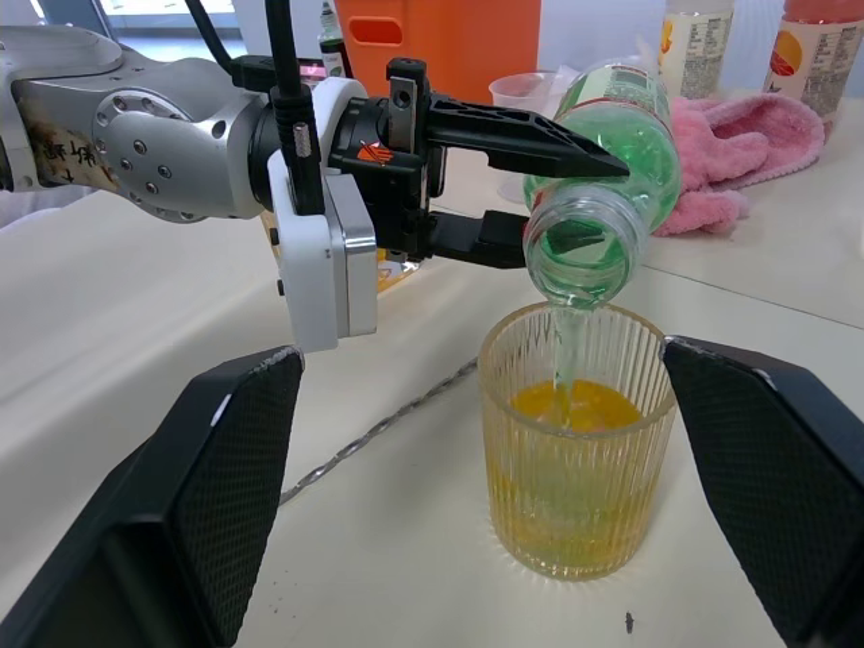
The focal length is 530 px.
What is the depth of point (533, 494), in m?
0.19
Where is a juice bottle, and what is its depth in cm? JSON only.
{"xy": [820, 34], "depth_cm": 42.2}
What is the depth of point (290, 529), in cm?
24.6
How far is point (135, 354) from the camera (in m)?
0.36
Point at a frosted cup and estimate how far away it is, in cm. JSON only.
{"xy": [571, 496], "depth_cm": 18.0}
